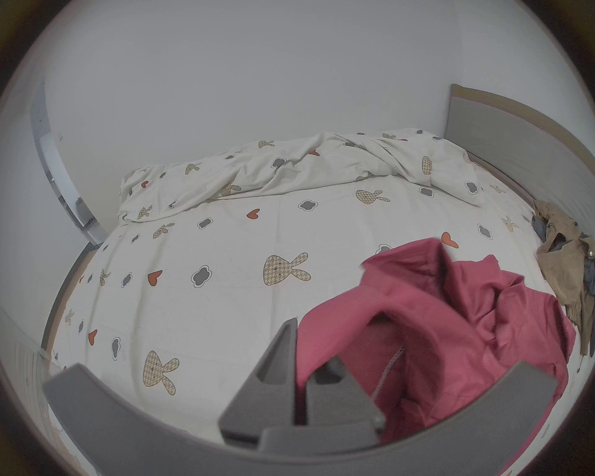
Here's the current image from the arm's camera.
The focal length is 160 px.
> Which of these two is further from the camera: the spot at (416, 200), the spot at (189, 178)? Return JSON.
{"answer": "spot at (189, 178)"}
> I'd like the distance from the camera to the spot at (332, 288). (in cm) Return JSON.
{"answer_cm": 22.6}
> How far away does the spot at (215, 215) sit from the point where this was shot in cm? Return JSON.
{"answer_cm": 42.2}
